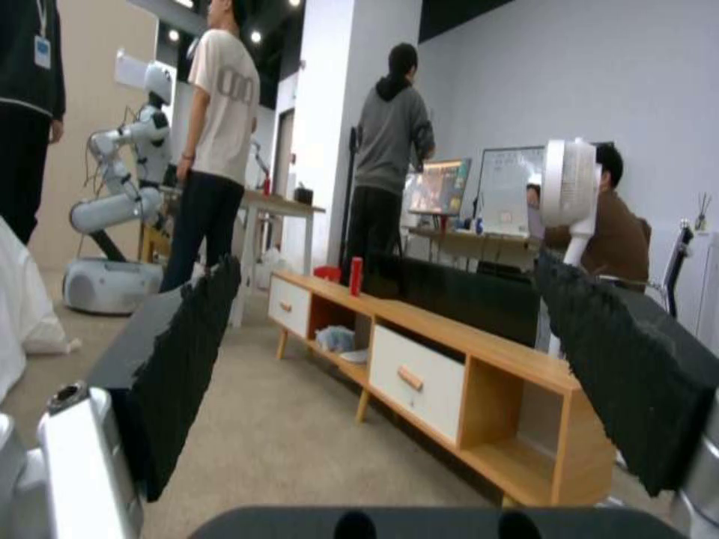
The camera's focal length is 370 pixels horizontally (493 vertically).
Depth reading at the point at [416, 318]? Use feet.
Approx. 4.5 ft
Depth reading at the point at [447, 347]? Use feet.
Approx. 3.8 ft
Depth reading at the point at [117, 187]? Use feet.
Approx. 7.4 ft
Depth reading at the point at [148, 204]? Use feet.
Approx. 7.6 ft
